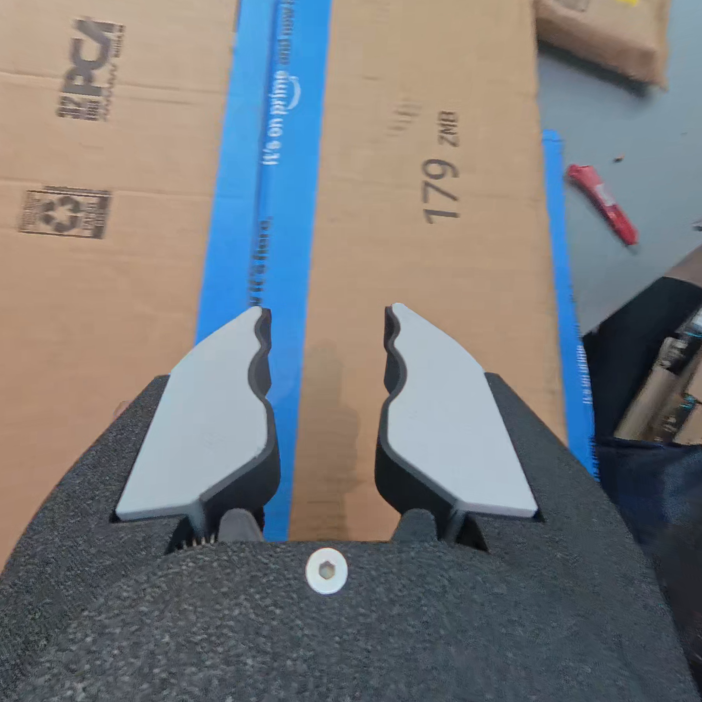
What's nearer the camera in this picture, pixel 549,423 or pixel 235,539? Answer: pixel 235,539
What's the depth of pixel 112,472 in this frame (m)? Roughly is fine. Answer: 0.07 m
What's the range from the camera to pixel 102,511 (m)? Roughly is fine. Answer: 0.06 m
